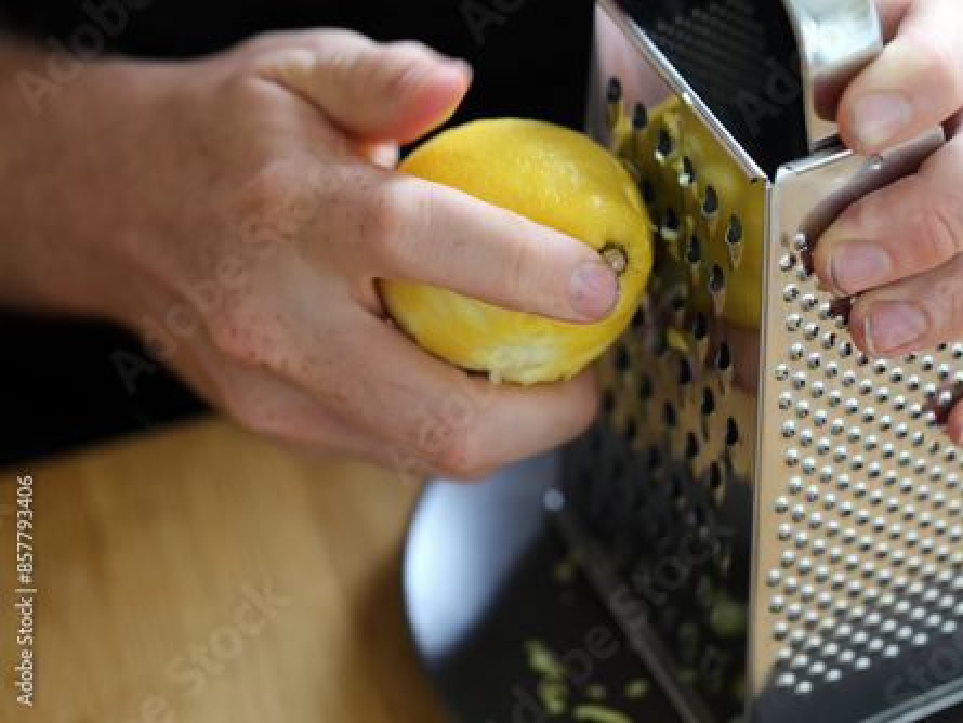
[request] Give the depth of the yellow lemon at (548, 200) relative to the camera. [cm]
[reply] 40.4 centimeters
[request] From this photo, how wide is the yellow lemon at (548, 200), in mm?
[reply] 60 millimeters
